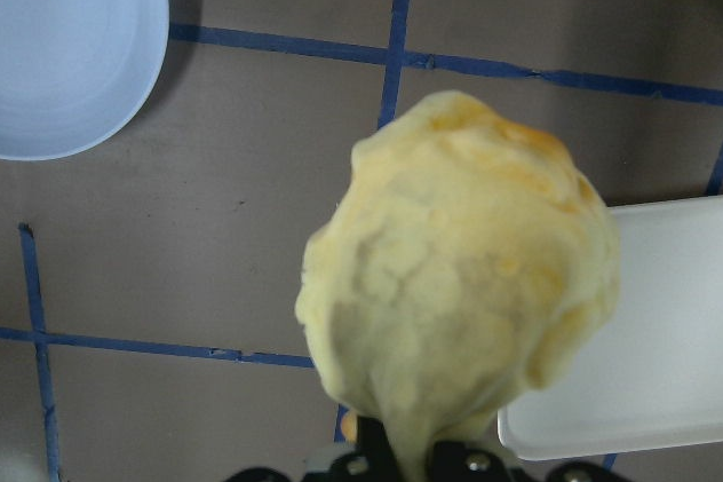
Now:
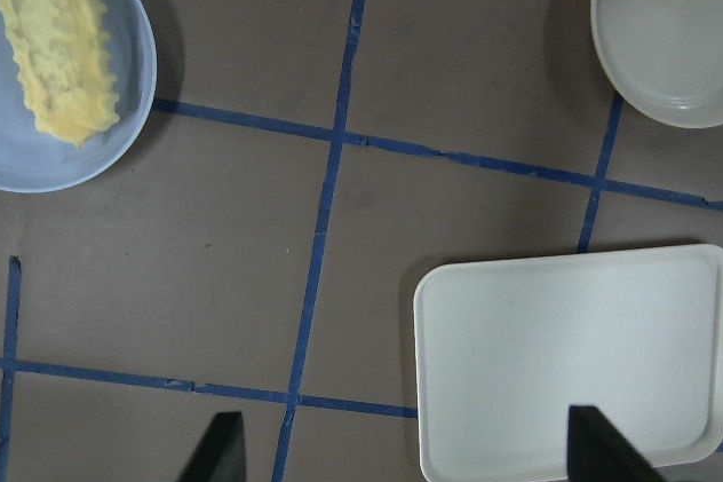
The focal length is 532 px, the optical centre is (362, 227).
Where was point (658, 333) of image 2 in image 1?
out of view
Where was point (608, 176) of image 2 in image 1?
out of view
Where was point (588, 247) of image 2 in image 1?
[720, 187]
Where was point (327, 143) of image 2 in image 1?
[382, 68]
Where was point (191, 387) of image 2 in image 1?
[238, 356]
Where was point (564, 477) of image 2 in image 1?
[668, 446]
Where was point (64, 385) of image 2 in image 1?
[102, 357]
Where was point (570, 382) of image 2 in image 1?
[686, 345]
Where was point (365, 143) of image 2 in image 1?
[431, 65]
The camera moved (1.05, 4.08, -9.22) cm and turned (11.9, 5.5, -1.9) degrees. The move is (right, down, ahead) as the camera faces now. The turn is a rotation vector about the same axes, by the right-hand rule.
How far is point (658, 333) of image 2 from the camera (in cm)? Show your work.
Same point in image 1: out of view, so can't triangulate
Depth by eye ~ 50.4 cm
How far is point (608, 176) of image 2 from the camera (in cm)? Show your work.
Same point in image 1: out of view, so can't triangulate
Depth by eye ~ 47.5 cm
